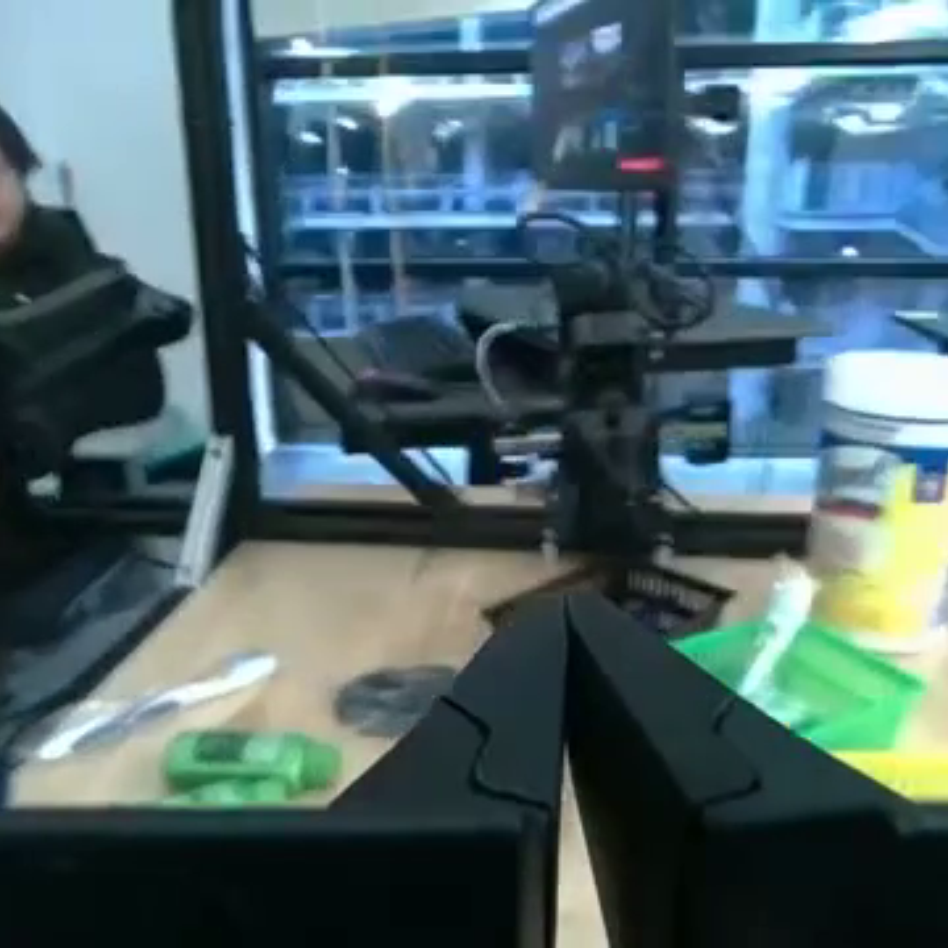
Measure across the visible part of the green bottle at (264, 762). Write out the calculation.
Actual size ≈ 10.0 cm
Edge pixels: (164, 760), (338, 764)
Size in pixels = √((338 − 164)² + (764 − 760)²) = 174 px
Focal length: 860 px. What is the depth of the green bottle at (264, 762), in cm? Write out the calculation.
Depth = focal length × actual size / size in pixels = 860 × 10.0 / 174 = 49.4 cm
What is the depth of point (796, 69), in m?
3.332
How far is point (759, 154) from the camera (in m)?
3.430
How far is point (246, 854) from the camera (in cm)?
3.4
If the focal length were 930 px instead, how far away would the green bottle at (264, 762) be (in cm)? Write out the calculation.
Depth = focal length × actual size / size in pixels = 930 × 10.0 / 174 = 53.4 cm
